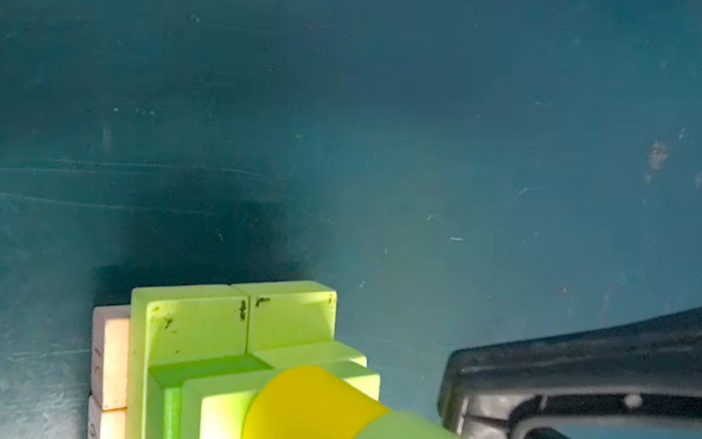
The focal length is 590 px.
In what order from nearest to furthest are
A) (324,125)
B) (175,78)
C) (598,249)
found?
1. (175,78)
2. (324,125)
3. (598,249)

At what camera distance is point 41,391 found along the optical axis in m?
0.16

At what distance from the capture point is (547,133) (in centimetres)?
27.5

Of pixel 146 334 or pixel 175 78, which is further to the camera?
pixel 175 78

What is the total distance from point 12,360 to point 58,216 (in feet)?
0.13

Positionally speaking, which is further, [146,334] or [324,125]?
[324,125]

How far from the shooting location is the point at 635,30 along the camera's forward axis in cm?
30.2

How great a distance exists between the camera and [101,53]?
0.509 feet

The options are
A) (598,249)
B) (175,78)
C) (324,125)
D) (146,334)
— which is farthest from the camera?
(598,249)

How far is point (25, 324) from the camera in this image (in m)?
0.15

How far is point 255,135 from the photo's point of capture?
0.619 ft

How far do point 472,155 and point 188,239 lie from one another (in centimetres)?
12.4

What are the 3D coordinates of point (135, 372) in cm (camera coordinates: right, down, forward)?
(-5.9, 3.9, 15.2)

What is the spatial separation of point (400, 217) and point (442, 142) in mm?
33

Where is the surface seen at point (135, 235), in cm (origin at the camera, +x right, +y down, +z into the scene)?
(-6.6, 0.5, 16.8)

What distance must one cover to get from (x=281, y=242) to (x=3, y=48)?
103 mm

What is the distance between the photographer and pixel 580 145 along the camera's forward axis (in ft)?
0.95

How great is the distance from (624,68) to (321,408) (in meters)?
0.24

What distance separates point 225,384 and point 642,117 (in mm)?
256

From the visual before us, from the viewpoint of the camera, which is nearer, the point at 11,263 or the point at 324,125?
the point at 11,263

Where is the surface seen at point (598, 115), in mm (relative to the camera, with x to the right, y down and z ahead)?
(108, -44, 295)

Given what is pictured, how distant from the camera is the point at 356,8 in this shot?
0.21 meters

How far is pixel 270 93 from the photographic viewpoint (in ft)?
0.62
